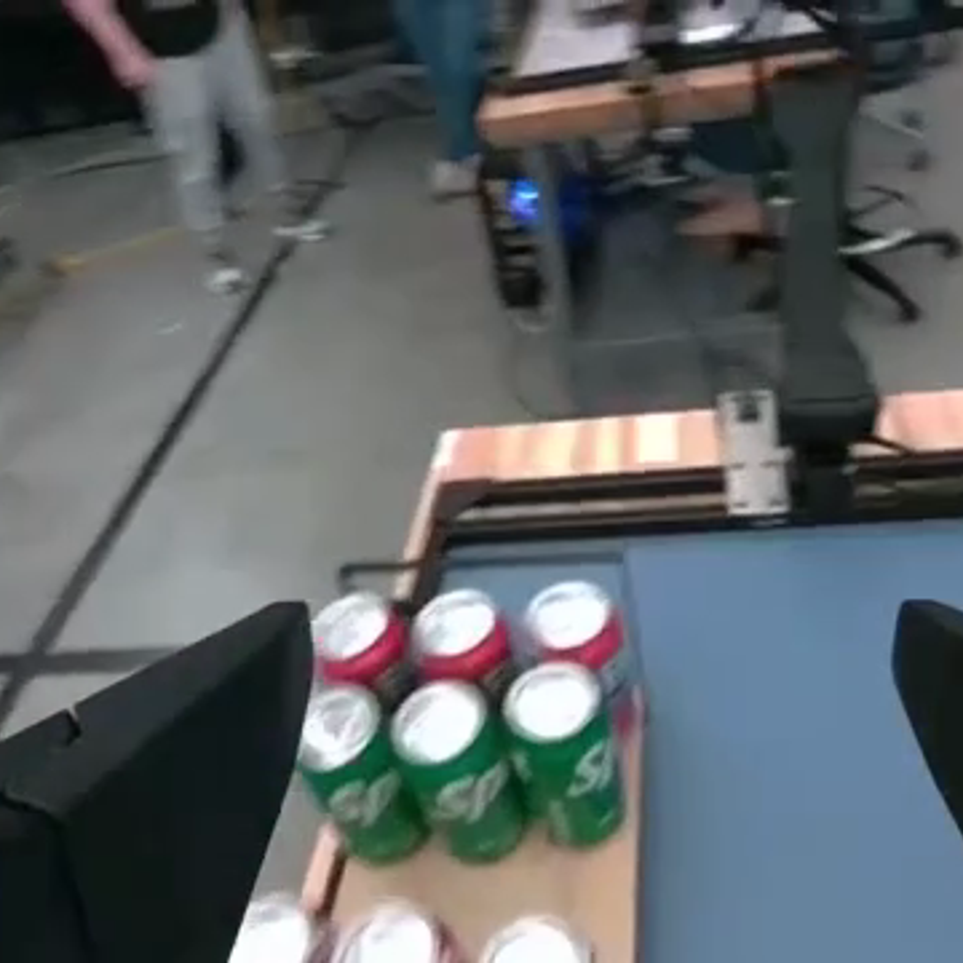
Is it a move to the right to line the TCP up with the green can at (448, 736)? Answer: no
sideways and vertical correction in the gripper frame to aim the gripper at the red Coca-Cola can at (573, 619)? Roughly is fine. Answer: right by 2 cm, down by 21 cm
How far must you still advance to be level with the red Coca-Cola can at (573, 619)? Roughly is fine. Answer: 40 cm
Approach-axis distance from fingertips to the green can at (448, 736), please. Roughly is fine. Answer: 32 cm
